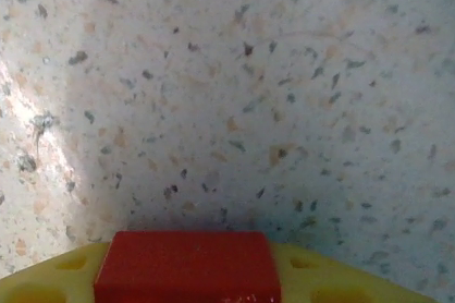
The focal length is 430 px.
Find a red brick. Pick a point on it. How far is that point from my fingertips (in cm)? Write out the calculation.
Where the fingertips would meet: pixel (189, 266), depth: about 9.3 cm
Red brick: pixel (187, 289), depth: about 7.1 cm
Forward = object depth - fingertip depth = 7.1 - 9.3 = -2.2 cm
Right of the fingertips: about -0.1 cm
Down from the fingertips: about -0.4 cm
Total distance = sqrt(forward^2 + right^2 + down^2) = sqrt((-2.2)^2 + (-0.1)^2 + (-0.4)^2) = 2.2 cm
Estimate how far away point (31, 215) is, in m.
0.099
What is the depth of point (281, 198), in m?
0.093
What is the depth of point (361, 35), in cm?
8.4
